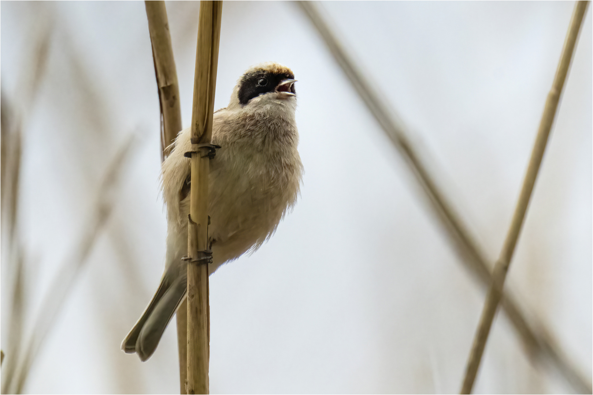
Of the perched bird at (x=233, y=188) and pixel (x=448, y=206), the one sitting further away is the perched bird at (x=233, y=188).
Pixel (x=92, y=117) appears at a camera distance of 211 millimeters.
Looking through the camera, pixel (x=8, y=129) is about 168 millimeters away.
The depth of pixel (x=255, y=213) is 191 millimeters.
